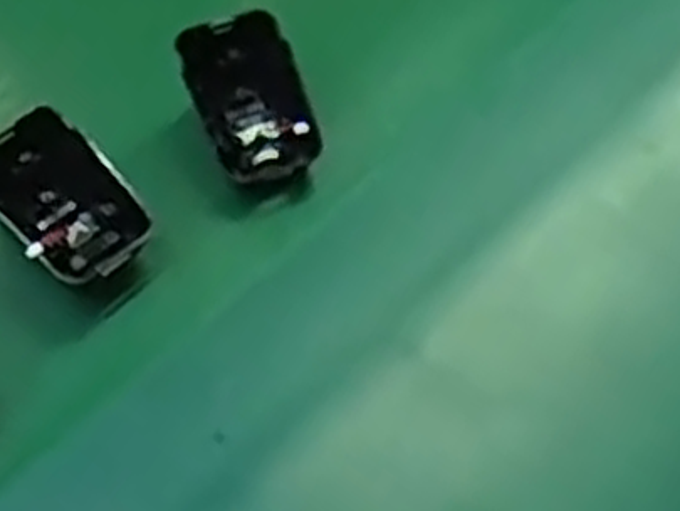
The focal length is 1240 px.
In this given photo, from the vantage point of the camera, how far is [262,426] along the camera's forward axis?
422 mm

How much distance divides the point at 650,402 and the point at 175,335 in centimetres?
17.1

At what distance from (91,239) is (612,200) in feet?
0.659

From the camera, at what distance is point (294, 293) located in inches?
18.11

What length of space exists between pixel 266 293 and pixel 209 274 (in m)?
0.027

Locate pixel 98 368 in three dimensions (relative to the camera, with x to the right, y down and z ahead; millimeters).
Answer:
(-87, 40, 450)

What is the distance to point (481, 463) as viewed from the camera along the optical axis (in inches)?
16.03

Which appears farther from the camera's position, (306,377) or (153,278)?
(153,278)

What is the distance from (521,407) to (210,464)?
105 millimetres

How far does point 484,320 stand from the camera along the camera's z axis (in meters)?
0.439

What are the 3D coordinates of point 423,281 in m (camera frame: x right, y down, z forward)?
(0.030, 0.009, 0.448)

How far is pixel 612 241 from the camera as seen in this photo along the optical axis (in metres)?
0.470

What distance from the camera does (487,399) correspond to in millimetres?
421

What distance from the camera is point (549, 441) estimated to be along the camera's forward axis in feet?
1.362

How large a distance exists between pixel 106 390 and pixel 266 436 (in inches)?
2.55

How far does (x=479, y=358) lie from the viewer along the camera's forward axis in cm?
43.0

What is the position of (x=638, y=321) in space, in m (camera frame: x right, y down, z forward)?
(0.108, 0.024, 0.451)

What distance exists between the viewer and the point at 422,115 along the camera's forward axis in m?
1.080

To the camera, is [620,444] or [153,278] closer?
[620,444]

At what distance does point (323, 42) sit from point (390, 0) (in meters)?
0.074

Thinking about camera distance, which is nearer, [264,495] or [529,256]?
[264,495]
